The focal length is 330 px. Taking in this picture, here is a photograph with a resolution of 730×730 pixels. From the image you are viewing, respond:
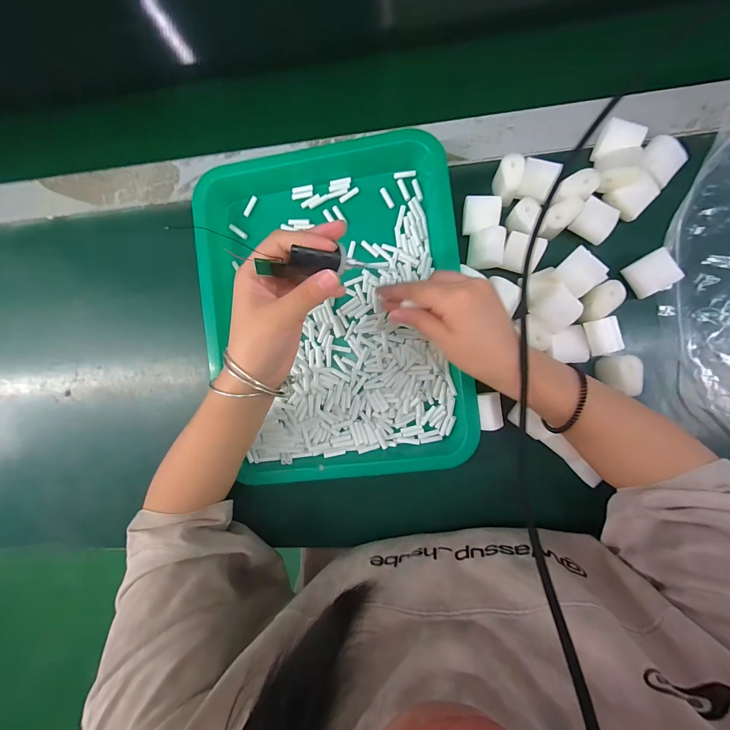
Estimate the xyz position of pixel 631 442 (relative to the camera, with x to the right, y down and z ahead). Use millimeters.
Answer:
(208, 61, 254)

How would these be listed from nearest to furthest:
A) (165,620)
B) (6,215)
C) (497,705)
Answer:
(497,705)
(165,620)
(6,215)

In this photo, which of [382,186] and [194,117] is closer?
[382,186]

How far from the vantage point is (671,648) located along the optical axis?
0.605ft

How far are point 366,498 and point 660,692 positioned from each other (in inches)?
10.30

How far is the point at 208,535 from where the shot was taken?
0.282 m

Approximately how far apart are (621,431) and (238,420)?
0.306 meters

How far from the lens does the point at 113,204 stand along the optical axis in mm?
389

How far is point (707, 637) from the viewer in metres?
0.178

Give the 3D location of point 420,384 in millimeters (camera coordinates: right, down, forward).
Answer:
(56, 20, 326)

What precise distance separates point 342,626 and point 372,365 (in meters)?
0.214

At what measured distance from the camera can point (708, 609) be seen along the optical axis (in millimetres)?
192

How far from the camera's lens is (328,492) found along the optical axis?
1.231ft

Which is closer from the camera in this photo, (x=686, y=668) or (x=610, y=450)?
(x=686, y=668)

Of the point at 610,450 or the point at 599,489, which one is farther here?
the point at 599,489

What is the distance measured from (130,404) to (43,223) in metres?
0.240

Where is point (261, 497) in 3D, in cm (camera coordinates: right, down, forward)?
(-11.2, 14.4, 35.2)

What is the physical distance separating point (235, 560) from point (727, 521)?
0.385 m

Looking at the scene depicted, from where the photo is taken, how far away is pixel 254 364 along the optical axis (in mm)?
228

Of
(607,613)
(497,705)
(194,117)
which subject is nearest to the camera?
(497,705)

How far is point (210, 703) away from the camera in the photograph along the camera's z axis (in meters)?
0.186

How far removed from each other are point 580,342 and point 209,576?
1.274 ft

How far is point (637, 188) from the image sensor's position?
0.995 ft
